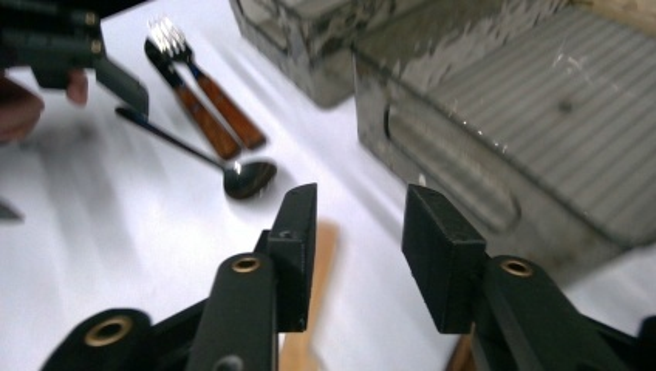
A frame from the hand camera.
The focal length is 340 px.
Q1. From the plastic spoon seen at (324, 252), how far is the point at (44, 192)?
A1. 22.5 cm

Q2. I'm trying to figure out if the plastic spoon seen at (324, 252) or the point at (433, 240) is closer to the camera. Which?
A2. the point at (433, 240)

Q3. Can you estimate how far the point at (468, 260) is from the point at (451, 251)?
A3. 0.4 cm

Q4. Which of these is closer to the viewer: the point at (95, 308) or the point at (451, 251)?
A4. the point at (451, 251)

